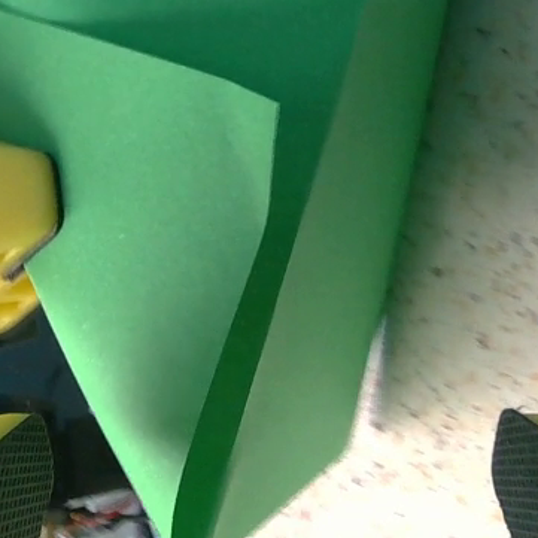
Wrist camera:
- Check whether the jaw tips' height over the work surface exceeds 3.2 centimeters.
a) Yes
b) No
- a
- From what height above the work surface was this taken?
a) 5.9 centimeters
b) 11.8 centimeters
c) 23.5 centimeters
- b
